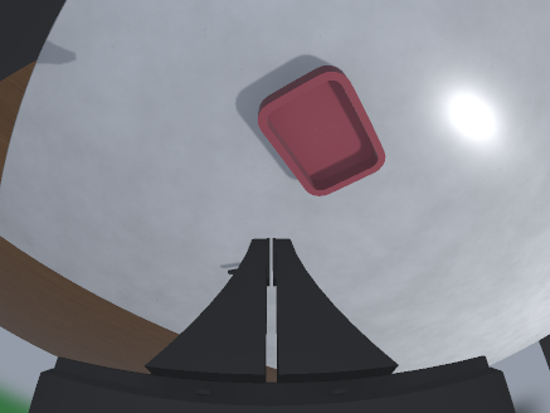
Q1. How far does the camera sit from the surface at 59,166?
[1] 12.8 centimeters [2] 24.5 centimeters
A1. [2]

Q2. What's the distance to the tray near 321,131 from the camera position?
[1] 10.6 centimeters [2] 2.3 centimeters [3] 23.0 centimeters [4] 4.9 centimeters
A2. [3]

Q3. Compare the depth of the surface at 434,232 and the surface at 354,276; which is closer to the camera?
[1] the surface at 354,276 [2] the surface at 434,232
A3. [2]

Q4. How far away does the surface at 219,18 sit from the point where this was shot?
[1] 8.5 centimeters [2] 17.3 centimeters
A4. [2]

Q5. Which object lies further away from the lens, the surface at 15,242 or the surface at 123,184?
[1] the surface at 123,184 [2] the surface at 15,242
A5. [2]

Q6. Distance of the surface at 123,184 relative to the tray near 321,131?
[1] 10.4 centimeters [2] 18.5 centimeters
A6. [2]

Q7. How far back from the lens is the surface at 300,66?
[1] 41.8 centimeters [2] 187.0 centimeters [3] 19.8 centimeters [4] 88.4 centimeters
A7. [3]

